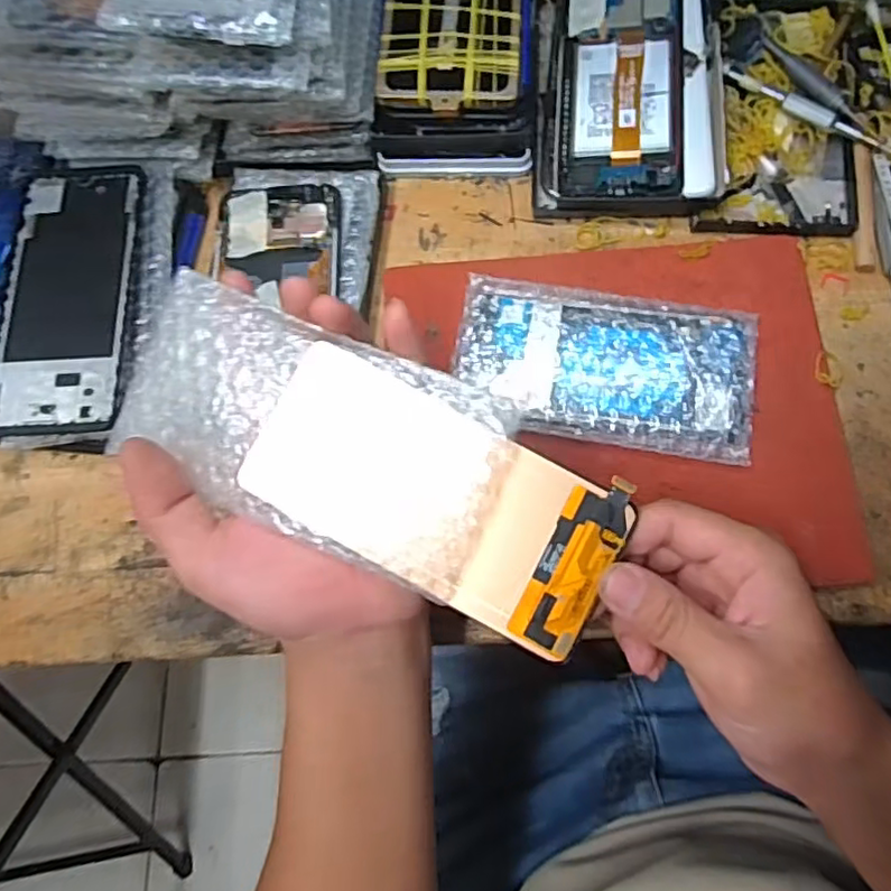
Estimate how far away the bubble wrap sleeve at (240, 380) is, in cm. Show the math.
Opposite edges: (162, 295), (505, 437)
Real size ≈ 15.6 cm
Size in the image = √((505 − 162)² + (437 − 295)²) = 371 px
Focal length ≈ 680 px
Depth = focal length × real size / size in the image = 680 × 15.6 / 371 = 28.6 cm
